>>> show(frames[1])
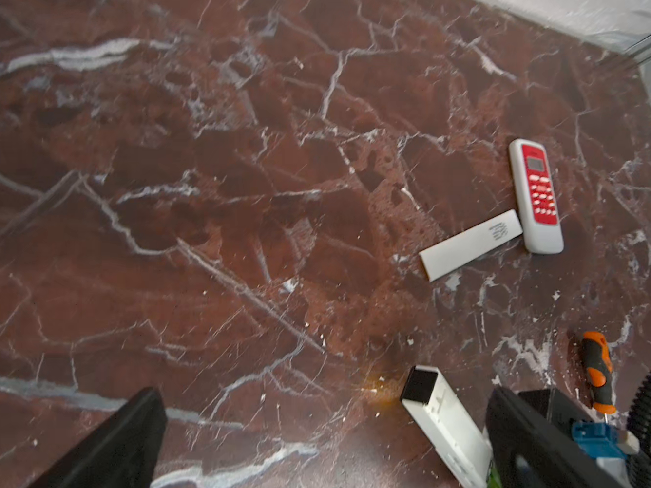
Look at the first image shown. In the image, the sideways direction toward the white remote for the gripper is right.
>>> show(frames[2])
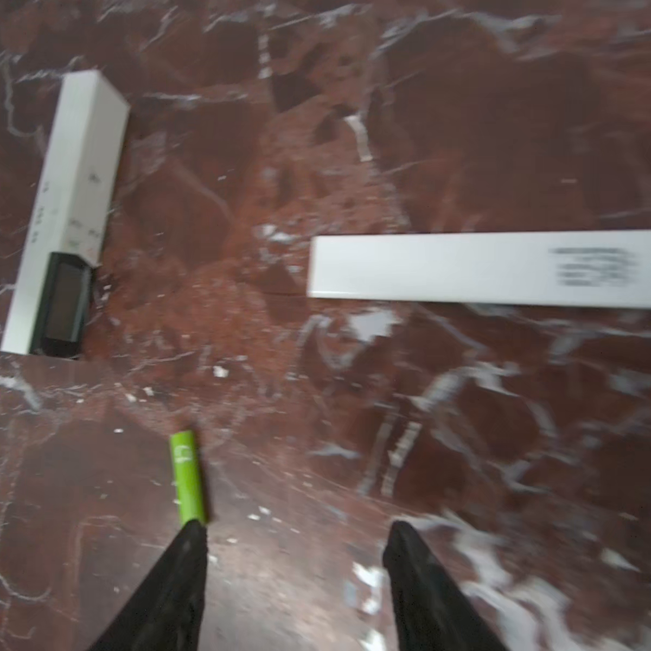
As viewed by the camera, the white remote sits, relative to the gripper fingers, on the left.
